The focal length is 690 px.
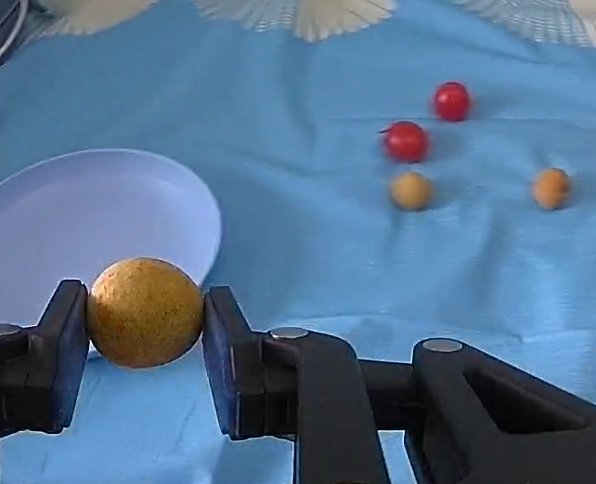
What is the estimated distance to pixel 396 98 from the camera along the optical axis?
567 mm

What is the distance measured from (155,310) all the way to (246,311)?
11.96 inches

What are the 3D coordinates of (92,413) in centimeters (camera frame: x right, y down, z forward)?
(-11.3, 10.0, 37.8)

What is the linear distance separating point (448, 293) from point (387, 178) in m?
0.115

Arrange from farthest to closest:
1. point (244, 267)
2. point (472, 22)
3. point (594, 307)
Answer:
point (472, 22) > point (244, 267) > point (594, 307)

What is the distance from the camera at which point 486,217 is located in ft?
1.529

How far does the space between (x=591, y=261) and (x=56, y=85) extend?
1.624 feet

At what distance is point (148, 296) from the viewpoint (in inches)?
4.96

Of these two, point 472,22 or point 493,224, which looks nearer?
point 493,224

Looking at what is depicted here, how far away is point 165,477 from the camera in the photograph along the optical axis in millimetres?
349

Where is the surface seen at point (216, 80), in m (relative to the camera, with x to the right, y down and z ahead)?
(-0.070, -0.142, 0.600)

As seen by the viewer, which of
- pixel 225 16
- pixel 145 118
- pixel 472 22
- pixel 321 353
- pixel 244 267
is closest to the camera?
pixel 321 353

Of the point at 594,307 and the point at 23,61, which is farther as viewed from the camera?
the point at 23,61

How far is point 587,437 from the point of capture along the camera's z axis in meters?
0.074

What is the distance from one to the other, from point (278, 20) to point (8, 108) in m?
0.274

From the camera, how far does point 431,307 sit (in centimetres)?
41.4

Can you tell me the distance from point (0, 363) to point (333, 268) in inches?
14.16

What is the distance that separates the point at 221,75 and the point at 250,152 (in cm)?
10.9

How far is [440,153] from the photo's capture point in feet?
1.687

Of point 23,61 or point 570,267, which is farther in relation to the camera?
point 23,61

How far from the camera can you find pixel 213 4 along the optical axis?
70.4 cm

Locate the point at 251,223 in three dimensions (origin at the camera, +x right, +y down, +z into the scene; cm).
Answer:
(-3.2, -1.3, 48.3)

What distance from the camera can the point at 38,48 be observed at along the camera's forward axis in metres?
0.670
